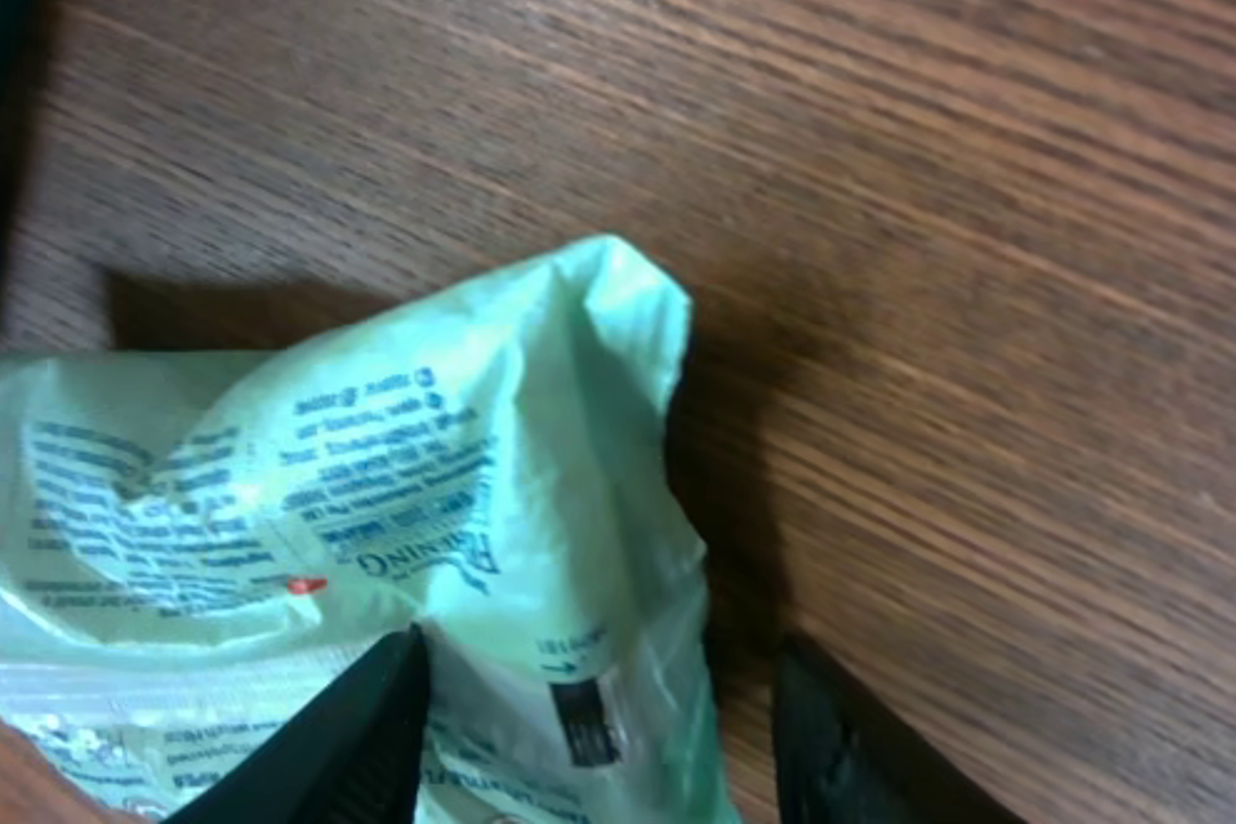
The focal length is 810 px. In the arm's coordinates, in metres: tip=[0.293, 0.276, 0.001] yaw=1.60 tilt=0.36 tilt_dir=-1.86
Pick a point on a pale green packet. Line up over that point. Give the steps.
Pale green packet: pixel (203, 513)
Where the gripper would land: (597, 669)
Offset right in the image ≈ -0.044 m
Offset up in the image ≈ 0.018 m
Image right, in the arm's axes = (cos(yaw), sin(yaw)) = (cos(1.60), sin(1.60)) = (-0.029, 1.000)
Image up, in the arm's axes = (-sin(yaw), cos(yaw)) = (-1.000, -0.029)
Move = offset right · image right + offset up · image up = -0.044 · (-0.029, 1.000) + 0.018 · (-1.000, -0.029) = (-0.017, -0.045) m
New position = tip + move = (0.293, 0.276) + (-0.017, -0.045) = (0.276, 0.231) m
Length of the move = √((-0.017)² + (-0.045)²) = 0.048 m
Lined up before moving (within 0.02 m)? 0.048 ≥ 0.02, so no
